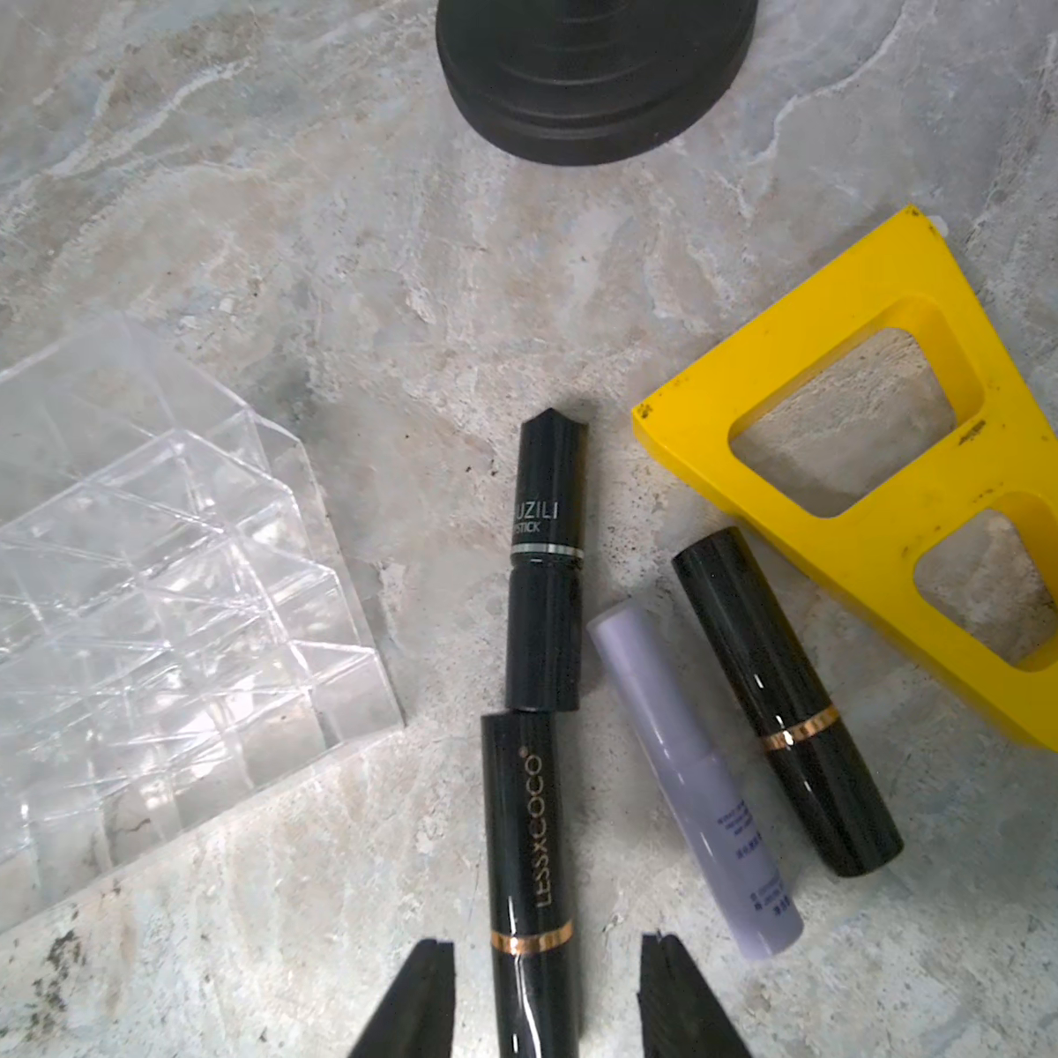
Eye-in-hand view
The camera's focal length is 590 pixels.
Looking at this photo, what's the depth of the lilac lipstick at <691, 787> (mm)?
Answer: 144 millimetres
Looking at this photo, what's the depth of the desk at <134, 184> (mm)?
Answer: 195 millimetres
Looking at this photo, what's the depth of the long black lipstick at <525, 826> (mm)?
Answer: 145 millimetres
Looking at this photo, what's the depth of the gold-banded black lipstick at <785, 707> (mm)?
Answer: 137 millimetres
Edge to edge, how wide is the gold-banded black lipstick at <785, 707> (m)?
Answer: 0.018 metres
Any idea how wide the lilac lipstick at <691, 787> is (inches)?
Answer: 0.6 inches
